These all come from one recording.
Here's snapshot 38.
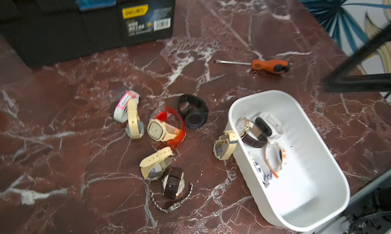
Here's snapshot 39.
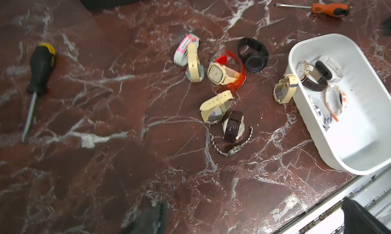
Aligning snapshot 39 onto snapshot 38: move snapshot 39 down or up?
down
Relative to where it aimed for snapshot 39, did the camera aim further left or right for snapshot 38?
right
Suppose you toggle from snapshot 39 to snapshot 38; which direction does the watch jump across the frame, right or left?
left
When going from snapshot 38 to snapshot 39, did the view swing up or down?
down
